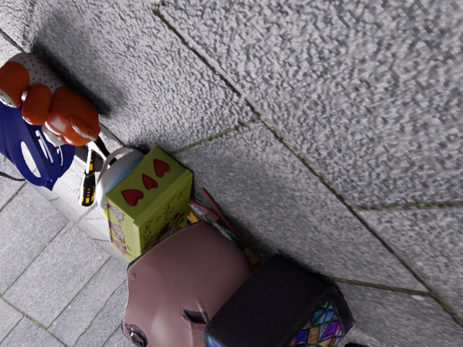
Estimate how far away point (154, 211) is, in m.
0.972
